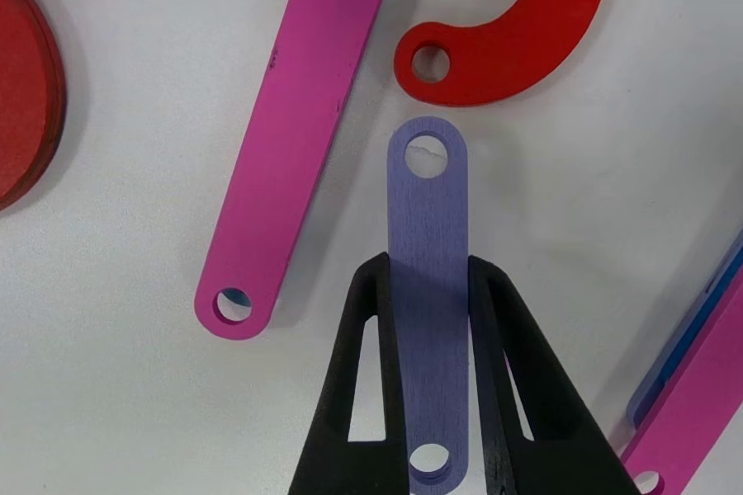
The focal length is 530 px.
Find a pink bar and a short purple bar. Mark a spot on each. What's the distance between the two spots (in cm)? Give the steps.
Pink bar: pixel (286, 165), depth ≈ 12.8 cm
Short purple bar: pixel (427, 205), depth ≈ 12.0 cm
Gap across the image ≈ 3.5 cm
Depth gap = 12.8 - 12.0 = 0.8 cm
Total distance = √(gap across the image² + depth gap²) = √(3.5² + 0.8²) = 3.6 cm
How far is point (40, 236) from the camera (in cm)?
14.1
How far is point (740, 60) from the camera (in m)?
0.137
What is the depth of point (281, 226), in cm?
13.1
